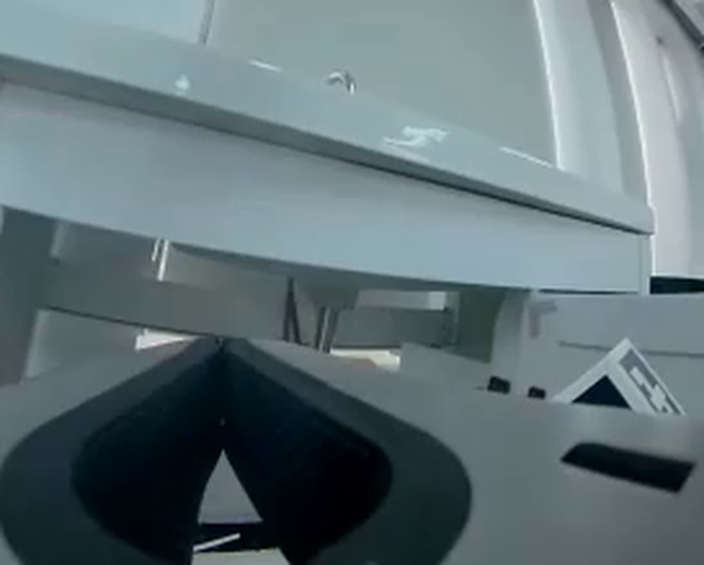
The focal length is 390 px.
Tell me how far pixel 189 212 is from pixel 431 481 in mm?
241

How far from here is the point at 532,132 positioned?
4.913ft

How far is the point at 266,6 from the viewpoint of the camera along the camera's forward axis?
2.923 ft

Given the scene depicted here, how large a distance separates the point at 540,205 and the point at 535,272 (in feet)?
0.25

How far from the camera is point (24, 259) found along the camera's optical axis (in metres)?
0.39

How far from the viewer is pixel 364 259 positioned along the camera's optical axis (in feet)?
1.14

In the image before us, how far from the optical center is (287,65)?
93.7 cm

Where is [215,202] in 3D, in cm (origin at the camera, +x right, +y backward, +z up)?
(-10.0, -27.3, 5.6)

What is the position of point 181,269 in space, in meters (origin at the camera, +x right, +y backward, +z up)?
(-0.355, -0.787, 0.013)

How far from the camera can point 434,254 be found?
1.271ft

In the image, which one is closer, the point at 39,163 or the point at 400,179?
the point at 39,163

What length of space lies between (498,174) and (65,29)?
1.356 ft

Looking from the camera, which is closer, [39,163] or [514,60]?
[39,163]

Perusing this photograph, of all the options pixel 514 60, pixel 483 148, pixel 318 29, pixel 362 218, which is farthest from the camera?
pixel 514 60

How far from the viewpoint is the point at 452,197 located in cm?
39.7

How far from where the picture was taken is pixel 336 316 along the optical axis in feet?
2.09

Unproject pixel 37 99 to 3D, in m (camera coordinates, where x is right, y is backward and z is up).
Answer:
(-0.219, -0.191, 0.117)

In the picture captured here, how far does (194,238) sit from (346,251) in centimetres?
12.8

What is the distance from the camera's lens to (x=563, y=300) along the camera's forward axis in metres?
0.44

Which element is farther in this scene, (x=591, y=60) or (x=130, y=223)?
(x=591, y=60)

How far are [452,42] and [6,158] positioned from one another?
57.98 inches

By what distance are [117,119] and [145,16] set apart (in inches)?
24.62

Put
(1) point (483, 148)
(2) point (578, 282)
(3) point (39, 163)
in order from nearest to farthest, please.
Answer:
1. (3) point (39, 163)
2. (1) point (483, 148)
3. (2) point (578, 282)
